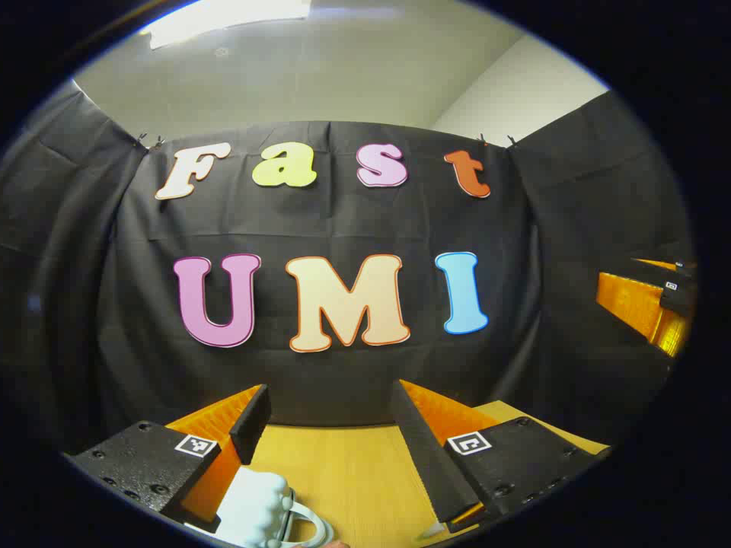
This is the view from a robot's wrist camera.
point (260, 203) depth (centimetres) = 66.1
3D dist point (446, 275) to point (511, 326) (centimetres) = 34.2
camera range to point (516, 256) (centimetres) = 82.5
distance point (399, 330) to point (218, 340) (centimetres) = 49.8
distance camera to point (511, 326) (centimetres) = 73.8
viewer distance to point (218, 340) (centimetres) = 55.0
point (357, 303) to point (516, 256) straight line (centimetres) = 66.9
